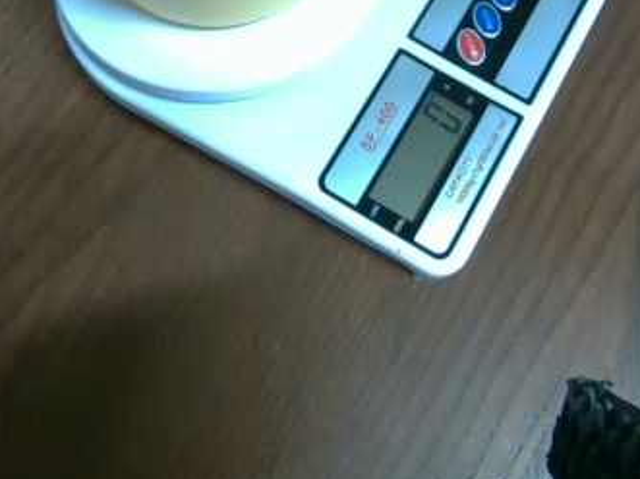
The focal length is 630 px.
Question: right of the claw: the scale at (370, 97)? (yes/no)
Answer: Yes

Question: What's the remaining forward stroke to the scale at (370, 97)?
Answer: Around 0.168 m forward.

